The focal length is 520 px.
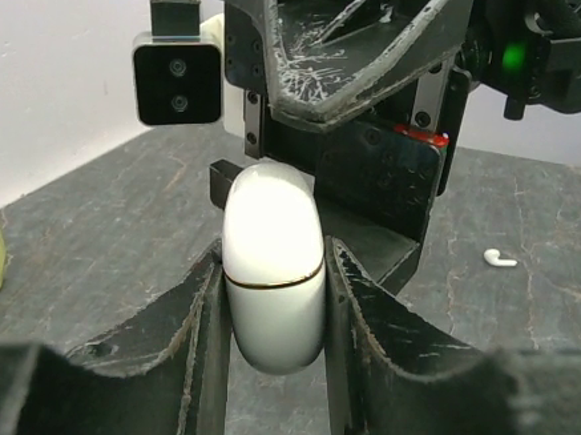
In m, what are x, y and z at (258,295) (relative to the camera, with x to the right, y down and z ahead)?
(-0.007, 0.016, 0.110)

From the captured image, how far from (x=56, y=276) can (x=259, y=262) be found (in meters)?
0.495

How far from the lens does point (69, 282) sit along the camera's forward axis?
532 millimetres

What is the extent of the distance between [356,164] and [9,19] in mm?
638

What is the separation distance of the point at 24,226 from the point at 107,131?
0.260 m

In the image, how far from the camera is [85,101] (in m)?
0.785

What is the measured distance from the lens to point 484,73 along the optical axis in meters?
0.259

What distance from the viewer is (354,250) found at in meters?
0.187

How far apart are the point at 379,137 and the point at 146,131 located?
29.17 inches

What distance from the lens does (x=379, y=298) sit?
0.103m

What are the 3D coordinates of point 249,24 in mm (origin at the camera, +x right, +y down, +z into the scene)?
(-16, -76, 201)

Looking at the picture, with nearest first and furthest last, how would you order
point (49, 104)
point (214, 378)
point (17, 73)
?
point (214, 378) → point (17, 73) → point (49, 104)

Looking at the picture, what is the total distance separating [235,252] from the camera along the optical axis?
0.113m

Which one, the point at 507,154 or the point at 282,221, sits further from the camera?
the point at 507,154

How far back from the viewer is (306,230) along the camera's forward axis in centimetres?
11.5

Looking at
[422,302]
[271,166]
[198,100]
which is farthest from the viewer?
[422,302]

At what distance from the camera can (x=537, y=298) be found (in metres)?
0.484

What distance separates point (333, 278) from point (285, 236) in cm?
1.6

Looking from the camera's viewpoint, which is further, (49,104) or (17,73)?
(49,104)

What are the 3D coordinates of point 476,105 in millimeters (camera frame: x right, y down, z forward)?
(275, -165, 762)

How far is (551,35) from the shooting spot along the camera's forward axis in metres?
0.237

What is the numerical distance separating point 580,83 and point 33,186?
70.7cm

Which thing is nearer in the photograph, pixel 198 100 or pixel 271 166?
pixel 271 166
